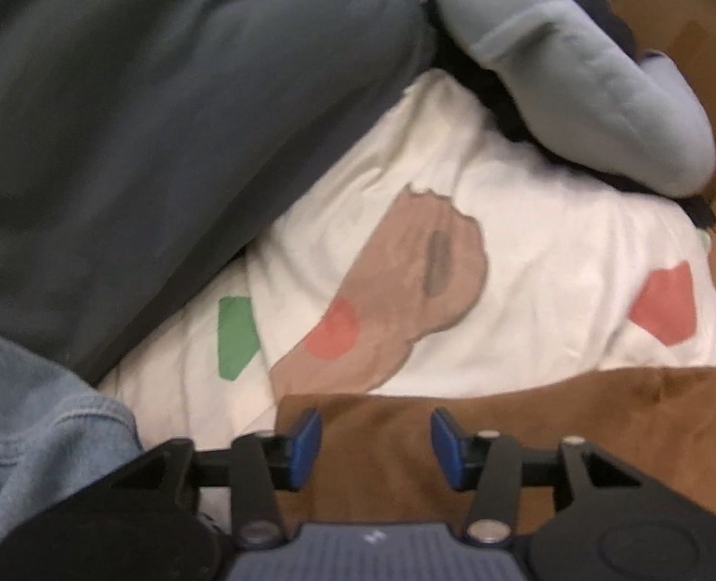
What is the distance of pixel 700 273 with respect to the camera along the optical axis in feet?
0.660

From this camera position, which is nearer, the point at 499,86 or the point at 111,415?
the point at 111,415

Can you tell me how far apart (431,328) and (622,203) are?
0.155 metres

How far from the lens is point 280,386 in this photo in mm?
208

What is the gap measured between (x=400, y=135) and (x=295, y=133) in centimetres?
7.2

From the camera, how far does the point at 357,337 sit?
223mm

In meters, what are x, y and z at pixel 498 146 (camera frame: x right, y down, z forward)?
(0.100, -0.106, 0.254)

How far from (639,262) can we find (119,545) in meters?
0.261

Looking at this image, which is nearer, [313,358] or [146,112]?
[146,112]

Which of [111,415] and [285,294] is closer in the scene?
[111,415]

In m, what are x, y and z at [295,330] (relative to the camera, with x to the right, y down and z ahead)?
(-0.038, 0.024, 0.230)

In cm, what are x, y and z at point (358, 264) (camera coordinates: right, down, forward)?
(0.0, -1.5, 22.9)

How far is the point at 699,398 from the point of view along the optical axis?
16.5 centimetres

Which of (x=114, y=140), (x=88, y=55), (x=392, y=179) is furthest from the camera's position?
(x=392, y=179)

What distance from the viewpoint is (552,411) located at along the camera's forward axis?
0.170 metres

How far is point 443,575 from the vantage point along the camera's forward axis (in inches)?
1.76

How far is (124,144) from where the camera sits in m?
0.160

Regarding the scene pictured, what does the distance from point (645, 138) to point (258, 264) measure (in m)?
0.268

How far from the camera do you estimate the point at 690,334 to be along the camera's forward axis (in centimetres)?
18.5

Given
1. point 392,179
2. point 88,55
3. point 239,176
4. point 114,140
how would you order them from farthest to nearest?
1. point 392,179
2. point 239,176
3. point 114,140
4. point 88,55

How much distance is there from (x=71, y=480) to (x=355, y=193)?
0.215 m

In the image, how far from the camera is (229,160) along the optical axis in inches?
7.60

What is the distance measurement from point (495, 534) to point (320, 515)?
0.128 m
